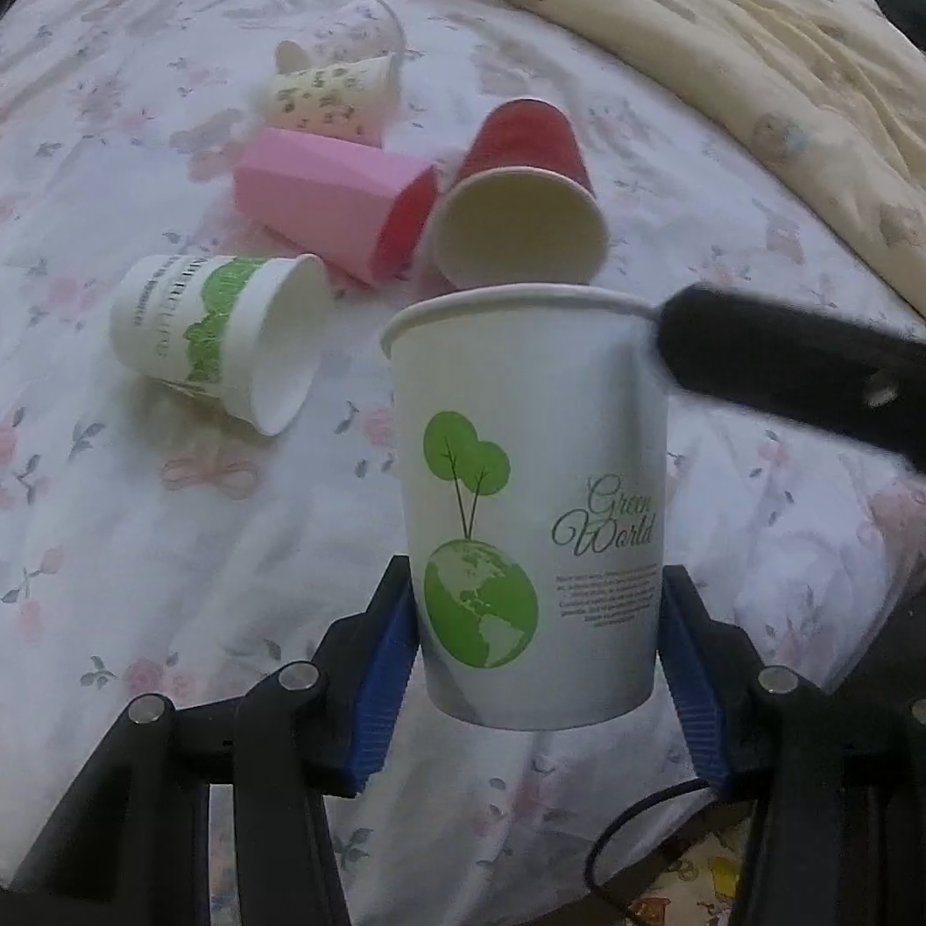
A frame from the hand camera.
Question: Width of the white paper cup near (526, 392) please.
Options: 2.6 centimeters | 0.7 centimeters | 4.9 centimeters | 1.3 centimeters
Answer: 4.9 centimeters

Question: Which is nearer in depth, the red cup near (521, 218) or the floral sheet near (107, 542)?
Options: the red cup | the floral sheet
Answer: the floral sheet

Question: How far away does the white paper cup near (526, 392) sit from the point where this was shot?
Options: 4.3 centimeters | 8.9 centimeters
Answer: 8.9 centimeters

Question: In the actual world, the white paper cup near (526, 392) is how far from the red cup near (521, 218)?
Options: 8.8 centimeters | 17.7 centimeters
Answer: 17.7 centimeters

